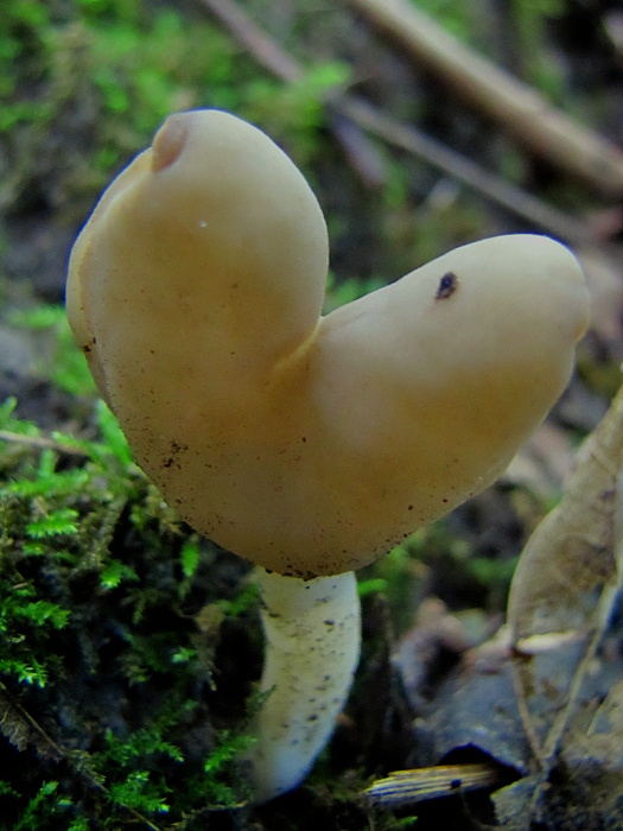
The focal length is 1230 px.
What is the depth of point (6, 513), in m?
0.08
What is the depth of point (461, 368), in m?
0.06
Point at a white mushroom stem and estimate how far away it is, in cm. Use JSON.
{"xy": [303, 673], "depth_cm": 8.1}
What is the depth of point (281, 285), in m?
0.07
